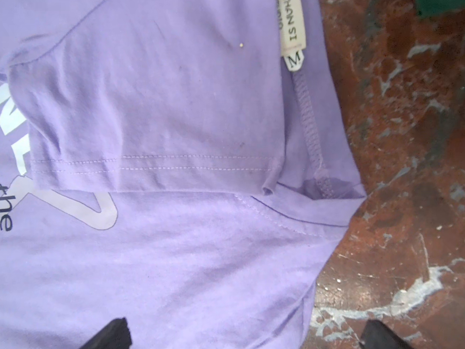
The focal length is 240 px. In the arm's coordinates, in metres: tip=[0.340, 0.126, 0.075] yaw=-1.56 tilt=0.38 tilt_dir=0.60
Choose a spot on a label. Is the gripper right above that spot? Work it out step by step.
Label: at (290, 10)
Where the gripper would land: (261, 259)
Error right in the image: about 0.015 m
Error up in the image: about 0.134 m
Image right, in the arm's axes = (cos(yaw), sin(yaw)) = (cos(-1.56), sin(-1.56)) = (0.011, -1.000)
Image up, in the arm's axes = (-sin(yaw), cos(yaw)) = (1.000, 0.011)
Move = error right * image right + error up * image up = 0.015 * (0.011, -1.000) + 0.134 * (1.000, 0.011) = (0.134, -0.014) m
Target = tip + move = (0.340, 0.126) + (0.134, -0.014) = (0.474, 0.112) m
Length of the move = sqrt(0.134^2 + (-0.014)^2) = 0.135 m
Lined up (within 0.02 m)? 0.135 >= 0.02, so no
